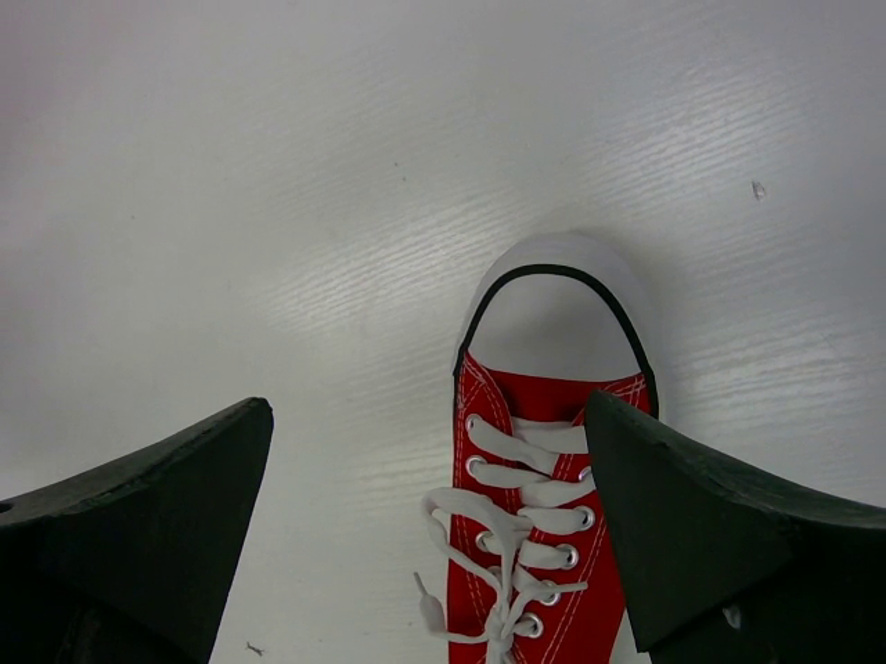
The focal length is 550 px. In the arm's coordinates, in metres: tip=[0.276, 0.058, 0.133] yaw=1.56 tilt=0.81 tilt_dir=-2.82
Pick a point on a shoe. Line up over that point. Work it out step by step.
Shoe: pixel (548, 335)
Spot straight below the gripper: (488, 365)
Gap right in the picture ~ 0.023 m
Gap up in the picture ~ 0.012 m
Picture right, in the arm's axes = (cos(yaw), sin(yaw)) = (cos(1.56), sin(1.56)) = (0.011, 1.000)
Picture up, in the arm's axes = (-sin(yaw), cos(yaw)) = (-1.000, 0.011)
Move = gap right * picture right + gap up * picture up = 0.023 * (0.011, 1.000) + 0.012 * (-1.000, 0.011) = (-0.012, 0.023) m
Goal = tip + move = (0.276, 0.058) + (-0.012, 0.023) = (0.264, 0.081) m
Length of the move = sqrt((-0.012)**2 + 0.023**2) = 0.026 m
Lined up before the move (within 0.02 m)? 0.026 >= 0.02, so no
